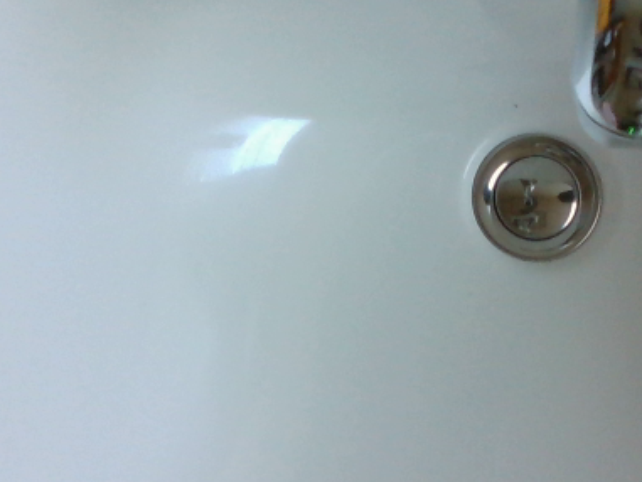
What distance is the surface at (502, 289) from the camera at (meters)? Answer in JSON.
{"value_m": 0.316}
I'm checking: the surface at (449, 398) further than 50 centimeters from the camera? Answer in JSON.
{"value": false}
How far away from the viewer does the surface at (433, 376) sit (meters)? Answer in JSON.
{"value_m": 0.314}
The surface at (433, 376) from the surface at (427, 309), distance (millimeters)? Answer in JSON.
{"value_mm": 21}
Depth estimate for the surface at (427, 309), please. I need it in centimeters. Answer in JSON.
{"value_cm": 31.7}
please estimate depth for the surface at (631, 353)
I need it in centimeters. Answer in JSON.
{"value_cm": 31.2}
